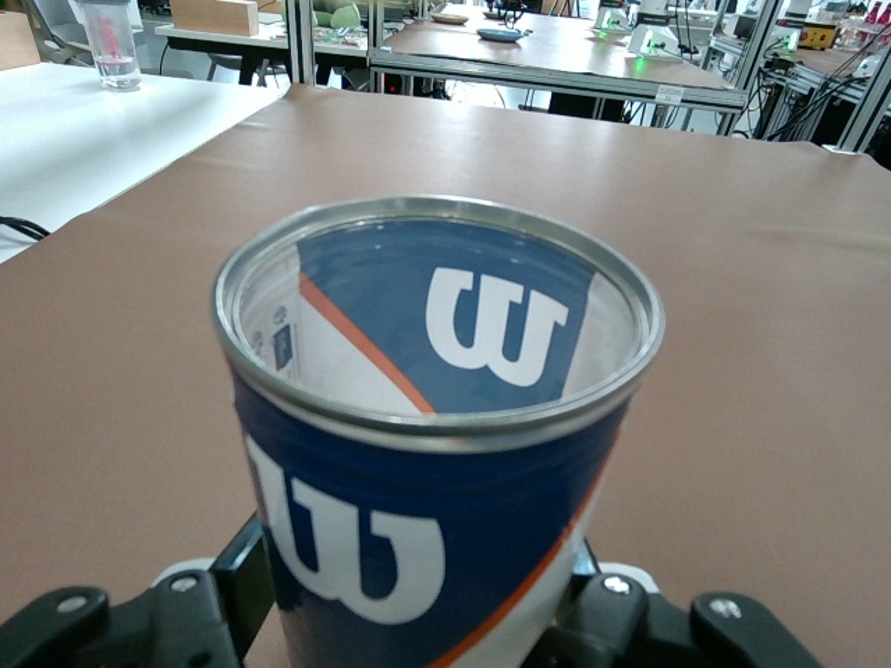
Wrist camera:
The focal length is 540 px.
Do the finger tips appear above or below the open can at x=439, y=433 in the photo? below
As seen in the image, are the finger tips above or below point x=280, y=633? above
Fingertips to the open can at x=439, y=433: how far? 10.1 cm
